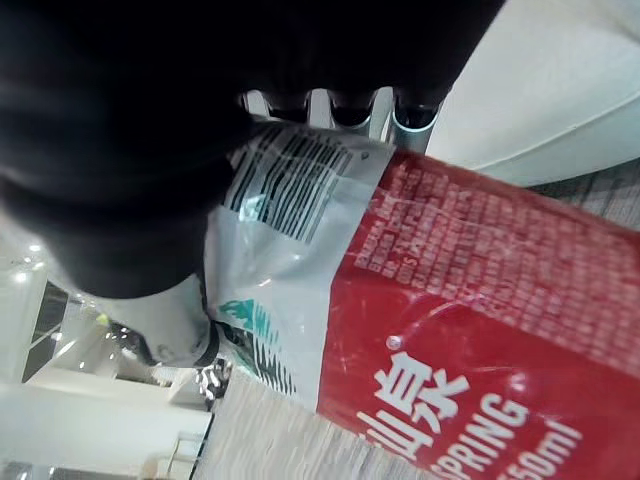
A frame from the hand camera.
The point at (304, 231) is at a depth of 2.7 in.
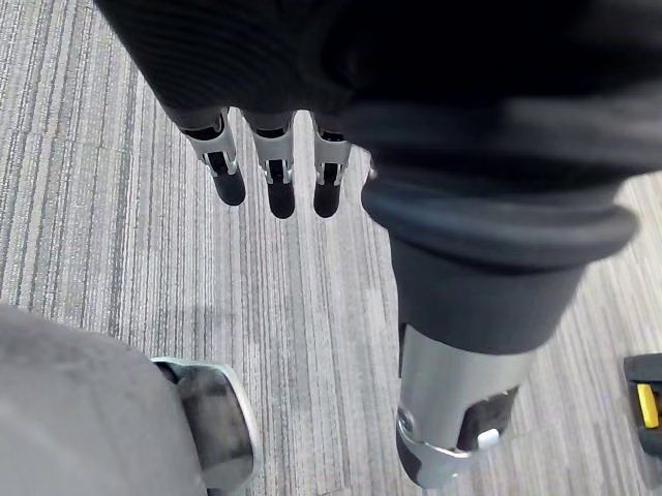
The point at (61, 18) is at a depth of 15.7 in.
